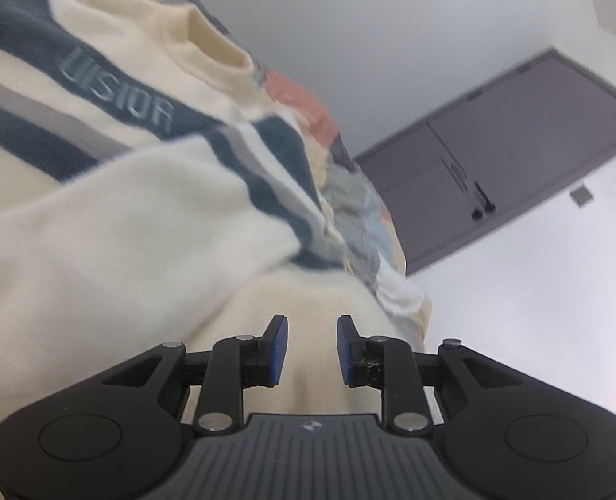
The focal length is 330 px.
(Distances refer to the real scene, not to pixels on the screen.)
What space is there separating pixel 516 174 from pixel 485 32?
3.313ft

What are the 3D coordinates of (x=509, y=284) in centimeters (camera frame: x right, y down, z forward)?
(76.5, 13.1, 113.5)

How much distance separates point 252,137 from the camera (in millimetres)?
401

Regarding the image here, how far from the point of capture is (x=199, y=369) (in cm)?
9.3

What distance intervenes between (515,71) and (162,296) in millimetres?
2503

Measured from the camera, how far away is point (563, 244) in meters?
1.039

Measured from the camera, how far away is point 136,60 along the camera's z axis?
314 mm

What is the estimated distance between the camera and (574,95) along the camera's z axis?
1320mm

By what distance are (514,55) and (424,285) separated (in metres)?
1.738

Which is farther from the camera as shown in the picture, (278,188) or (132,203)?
(278,188)

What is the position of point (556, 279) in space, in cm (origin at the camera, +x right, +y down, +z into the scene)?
(90.8, 10.9, 100.1)

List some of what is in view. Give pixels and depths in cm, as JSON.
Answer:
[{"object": "grey-purple door", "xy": [514, 146], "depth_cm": 147.7}, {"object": "cream sweater", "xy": [94, 243], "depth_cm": 18.1}]

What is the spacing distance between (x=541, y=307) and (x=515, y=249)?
11.12 inches

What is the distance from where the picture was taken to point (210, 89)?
1.421 feet

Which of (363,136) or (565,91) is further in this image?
(363,136)

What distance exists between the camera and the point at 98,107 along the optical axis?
23.0cm

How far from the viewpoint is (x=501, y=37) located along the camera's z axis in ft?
5.230

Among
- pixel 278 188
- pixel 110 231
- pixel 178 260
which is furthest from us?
pixel 278 188
